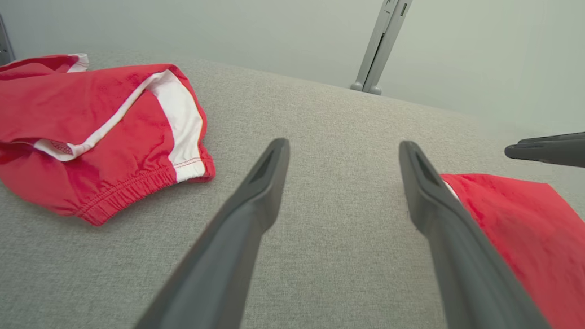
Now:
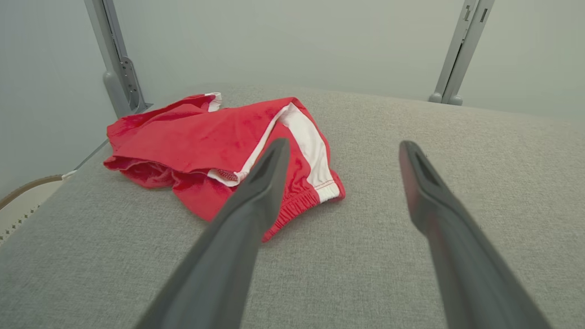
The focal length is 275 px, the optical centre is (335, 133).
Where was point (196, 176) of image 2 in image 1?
[21, 148]
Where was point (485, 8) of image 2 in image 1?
[405, 2]
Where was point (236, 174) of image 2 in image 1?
[72, 146]
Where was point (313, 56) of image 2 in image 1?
[230, 31]
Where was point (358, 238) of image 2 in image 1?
hidden
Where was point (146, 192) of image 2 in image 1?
out of view
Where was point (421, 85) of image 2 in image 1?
[341, 73]
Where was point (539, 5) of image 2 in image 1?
[452, 6]
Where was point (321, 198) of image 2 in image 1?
[178, 178]
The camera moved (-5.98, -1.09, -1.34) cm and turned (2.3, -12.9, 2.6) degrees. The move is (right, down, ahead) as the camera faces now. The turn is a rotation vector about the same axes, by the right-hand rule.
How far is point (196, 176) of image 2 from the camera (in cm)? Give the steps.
In image 1: (21, 148)
Lens distortion: too large to triangulate
Estimated depth ≈ 26.5 cm
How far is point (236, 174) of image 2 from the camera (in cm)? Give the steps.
In image 1: (72, 146)
Lens distortion: too large to triangulate
Estimated depth ≈ 25.6 cm
